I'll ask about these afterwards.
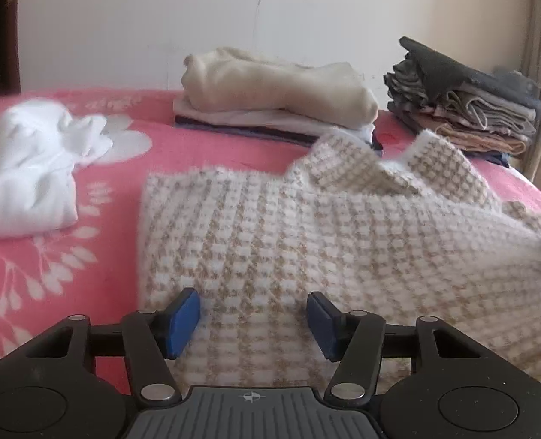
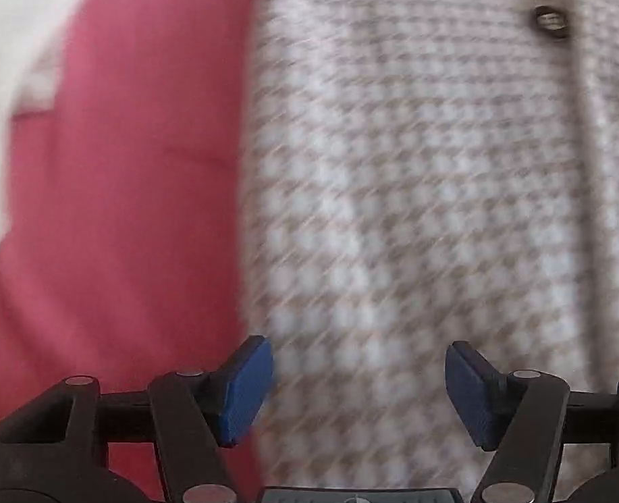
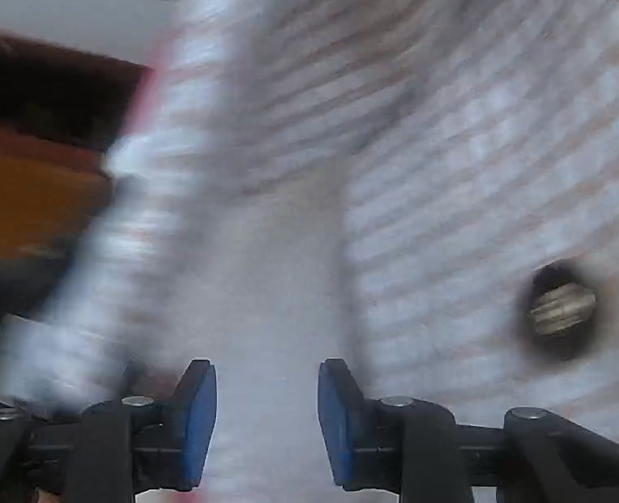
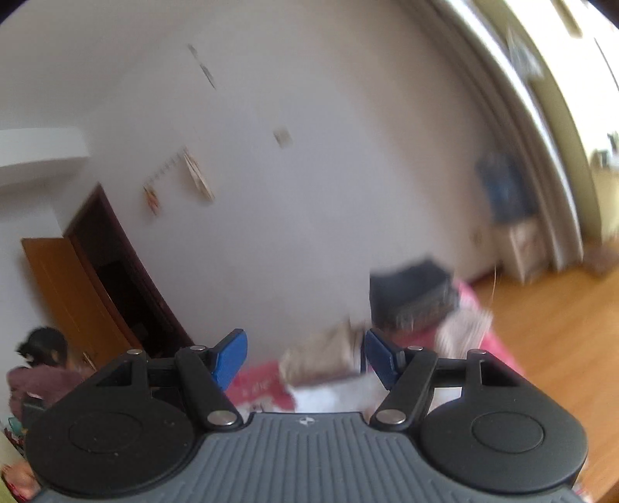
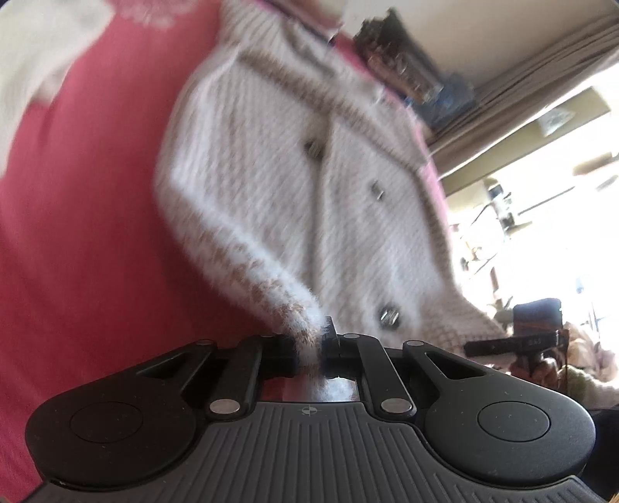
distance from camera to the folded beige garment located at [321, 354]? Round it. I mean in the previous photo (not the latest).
35 inches.

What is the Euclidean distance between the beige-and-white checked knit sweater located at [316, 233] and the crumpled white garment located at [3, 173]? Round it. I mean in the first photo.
9 inches.

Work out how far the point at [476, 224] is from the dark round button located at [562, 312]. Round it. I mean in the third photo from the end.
2 inches.

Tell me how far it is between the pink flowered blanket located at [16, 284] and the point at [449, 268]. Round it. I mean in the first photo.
11 inches.

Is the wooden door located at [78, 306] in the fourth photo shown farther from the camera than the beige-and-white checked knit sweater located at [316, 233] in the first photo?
Yep.

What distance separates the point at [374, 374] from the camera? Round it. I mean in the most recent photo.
3 inches.

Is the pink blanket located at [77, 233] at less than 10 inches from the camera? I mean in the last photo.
Yep.

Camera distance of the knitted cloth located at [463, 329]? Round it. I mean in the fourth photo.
27 inches.

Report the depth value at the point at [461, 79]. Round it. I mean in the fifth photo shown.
51 inches.

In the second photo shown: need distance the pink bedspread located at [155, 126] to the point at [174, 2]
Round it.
3 inches.

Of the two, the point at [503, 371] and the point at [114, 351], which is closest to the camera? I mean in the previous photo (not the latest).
The point at [503, 371].

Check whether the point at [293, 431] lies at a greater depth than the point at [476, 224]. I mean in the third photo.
Yep.

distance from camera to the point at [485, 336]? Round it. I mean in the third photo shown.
7 inches.

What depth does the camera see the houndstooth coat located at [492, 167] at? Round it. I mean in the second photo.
8 inches.

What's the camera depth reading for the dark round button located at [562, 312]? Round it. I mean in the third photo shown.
6 inches.

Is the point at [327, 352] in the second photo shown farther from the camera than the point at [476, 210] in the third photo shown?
Nope.

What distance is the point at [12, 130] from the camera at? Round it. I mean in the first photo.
8 inches.

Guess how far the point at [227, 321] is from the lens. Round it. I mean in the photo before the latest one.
78 inches.

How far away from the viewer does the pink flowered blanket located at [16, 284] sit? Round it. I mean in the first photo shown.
6 inches.

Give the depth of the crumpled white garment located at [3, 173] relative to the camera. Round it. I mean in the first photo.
7 inches.

